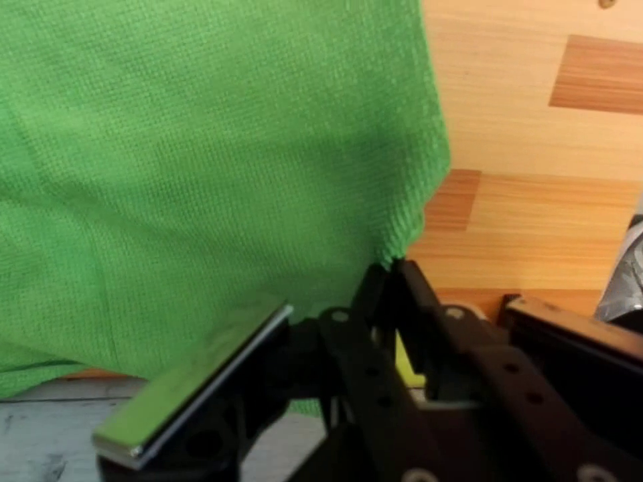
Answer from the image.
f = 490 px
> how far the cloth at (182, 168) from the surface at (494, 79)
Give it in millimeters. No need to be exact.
136 mm.
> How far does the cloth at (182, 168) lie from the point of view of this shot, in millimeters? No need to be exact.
187 mm.
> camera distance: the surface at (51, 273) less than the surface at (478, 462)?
No.
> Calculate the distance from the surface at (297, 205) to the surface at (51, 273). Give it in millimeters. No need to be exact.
104 mm.
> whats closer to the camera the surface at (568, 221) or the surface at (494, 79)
The surface at (494, 79).
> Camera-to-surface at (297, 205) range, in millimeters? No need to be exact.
199 mm.
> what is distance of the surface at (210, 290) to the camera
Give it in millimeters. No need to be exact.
209 mm.
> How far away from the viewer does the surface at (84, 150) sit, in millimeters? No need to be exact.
180 mm.
